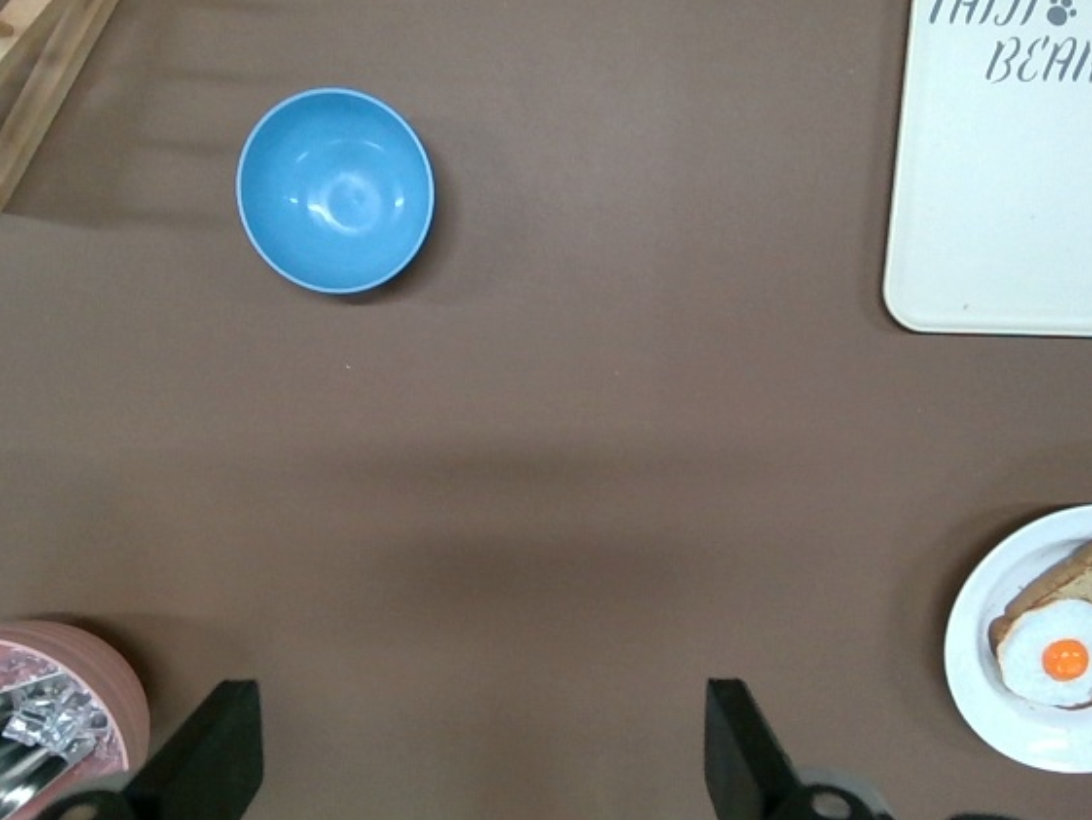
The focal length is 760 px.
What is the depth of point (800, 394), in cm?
57.7
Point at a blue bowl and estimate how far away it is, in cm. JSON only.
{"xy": [335, 172], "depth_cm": 54.3}
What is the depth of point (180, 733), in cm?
12.6
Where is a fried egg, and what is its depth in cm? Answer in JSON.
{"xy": [1061, 653], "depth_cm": 57.3}
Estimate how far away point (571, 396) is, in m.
0.580
